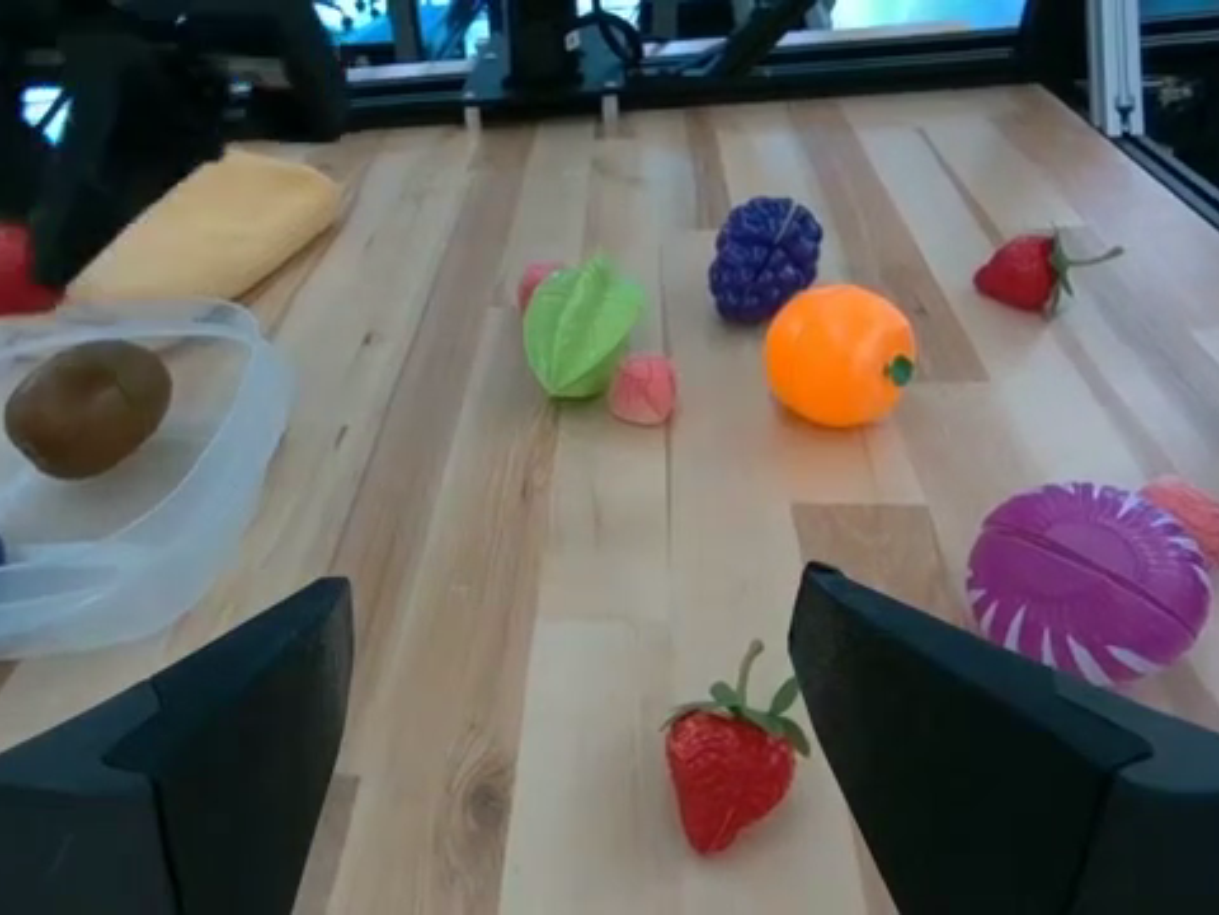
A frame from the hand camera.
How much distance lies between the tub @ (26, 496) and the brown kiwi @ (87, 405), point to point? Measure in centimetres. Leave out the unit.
6.0
